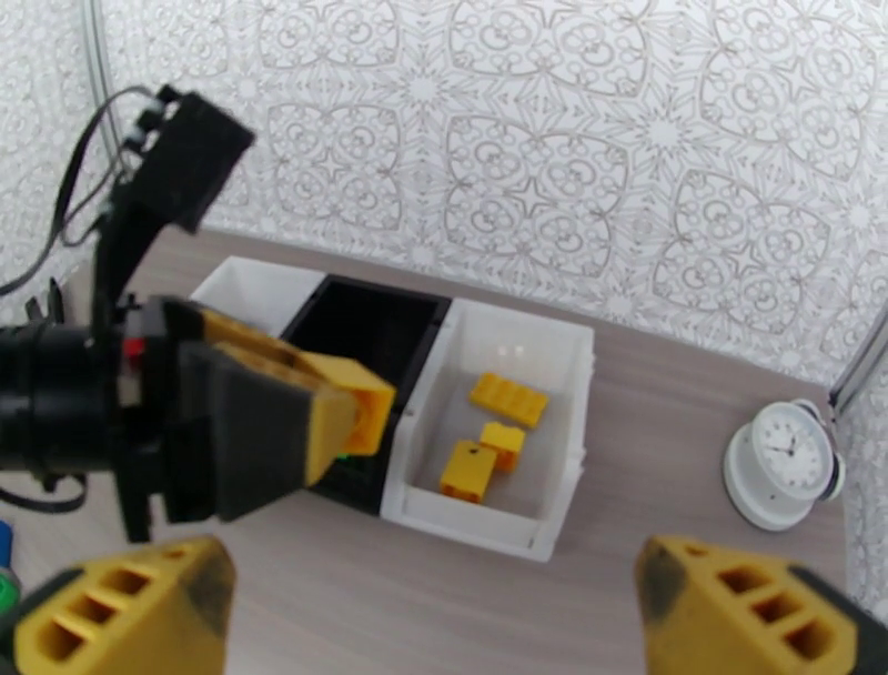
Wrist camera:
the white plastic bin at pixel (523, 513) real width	5 inches
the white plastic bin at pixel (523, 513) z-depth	13 inches
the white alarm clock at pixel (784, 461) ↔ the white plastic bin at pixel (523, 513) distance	9 inches
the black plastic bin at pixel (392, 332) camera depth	17 inches
